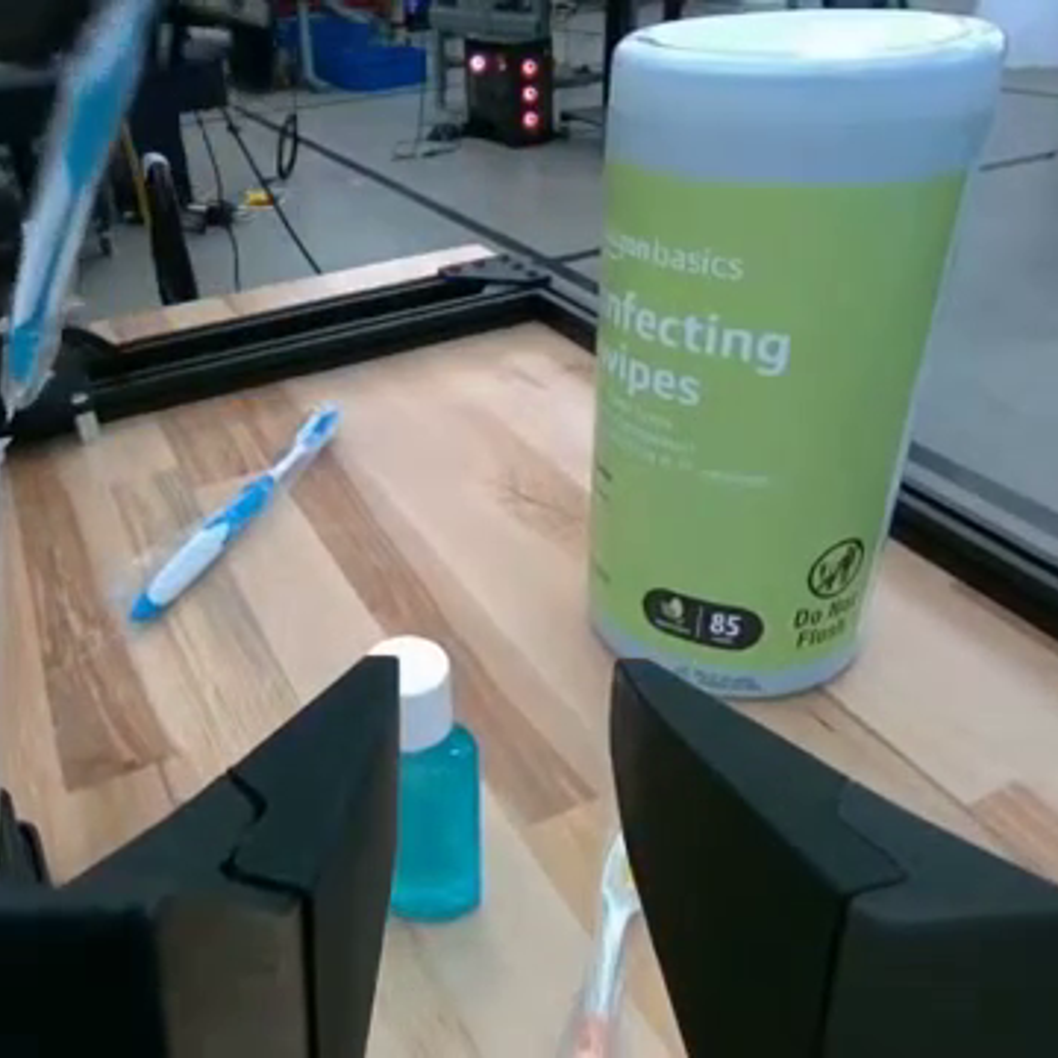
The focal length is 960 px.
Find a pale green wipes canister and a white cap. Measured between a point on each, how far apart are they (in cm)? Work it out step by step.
Pale green wipes canister: at (797, 130), depth ≈ 24.1 cm
White cap: at (430, 724), depth ≈ 24.1 cm
Gap in the image plane ≈ 17.7 cm
Depth gap = 24.1 − 24.1 = 0.0 cm
Distance = √(gap in the image plane² + depth gap²) = √(17.7² + 0.0²) = 17.7 cm
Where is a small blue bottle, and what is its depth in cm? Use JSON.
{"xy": [436, 809], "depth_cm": 25.6}
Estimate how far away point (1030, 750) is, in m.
0.320
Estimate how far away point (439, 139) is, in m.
4.934
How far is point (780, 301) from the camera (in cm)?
26.5
